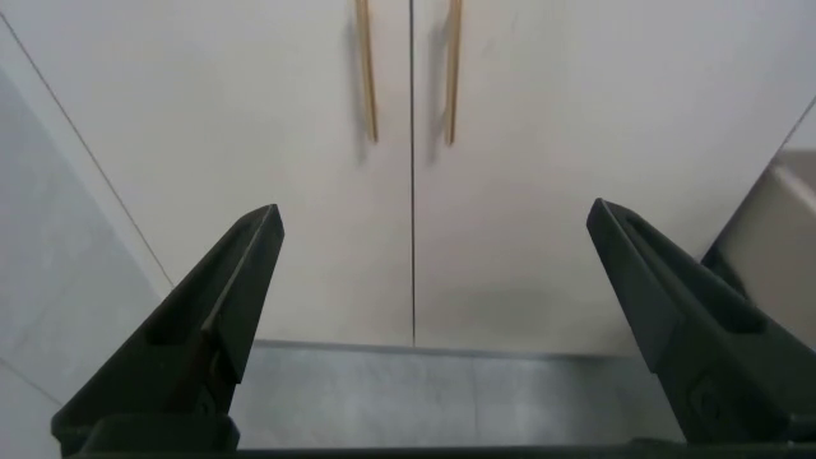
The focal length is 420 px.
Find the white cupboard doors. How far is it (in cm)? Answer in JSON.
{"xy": [536, 153], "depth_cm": 43.2}
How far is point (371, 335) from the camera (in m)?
0.68
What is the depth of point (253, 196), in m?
0.49
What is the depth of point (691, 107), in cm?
39.0
